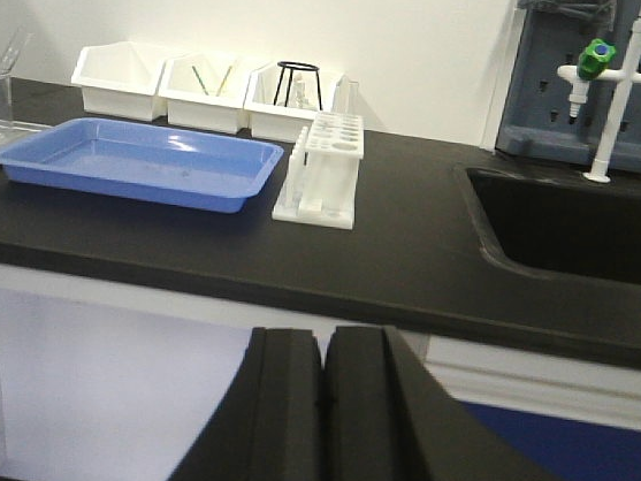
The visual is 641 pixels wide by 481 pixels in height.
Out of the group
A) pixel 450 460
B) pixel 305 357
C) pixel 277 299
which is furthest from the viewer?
pixel 277 299

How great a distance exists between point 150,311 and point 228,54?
2.573 feet

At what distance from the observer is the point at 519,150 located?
108.7 cm

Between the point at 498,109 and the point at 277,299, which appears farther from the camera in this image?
the point at 498,109

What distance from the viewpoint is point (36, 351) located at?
1.042m

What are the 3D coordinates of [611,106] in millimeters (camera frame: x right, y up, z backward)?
(514, 238, -1003)

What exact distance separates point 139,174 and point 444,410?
0.731m

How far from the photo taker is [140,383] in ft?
3.426

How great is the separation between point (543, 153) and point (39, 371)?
3.353 feet

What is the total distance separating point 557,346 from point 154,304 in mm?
378

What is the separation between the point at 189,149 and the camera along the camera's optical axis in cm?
87.5

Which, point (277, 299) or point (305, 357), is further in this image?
point (277, 299)

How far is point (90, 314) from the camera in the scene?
1027 mm

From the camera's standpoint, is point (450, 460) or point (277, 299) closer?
point (450, 460)

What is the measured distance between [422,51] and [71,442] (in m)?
1.033

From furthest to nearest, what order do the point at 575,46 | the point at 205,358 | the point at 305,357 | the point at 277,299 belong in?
1. the point at 575,46
2. the point at 205,358
3. the point at 277,299
4. the point at 305,357

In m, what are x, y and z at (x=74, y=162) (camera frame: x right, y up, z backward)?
(-0.337, 0.107, -0.780)

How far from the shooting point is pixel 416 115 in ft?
3.936

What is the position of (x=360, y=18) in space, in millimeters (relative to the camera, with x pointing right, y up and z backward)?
(82, 451, -1142)

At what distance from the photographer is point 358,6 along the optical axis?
113.3 cm

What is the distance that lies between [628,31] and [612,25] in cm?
6.3

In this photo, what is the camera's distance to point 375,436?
0.092 m

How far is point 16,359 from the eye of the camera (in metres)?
1.054
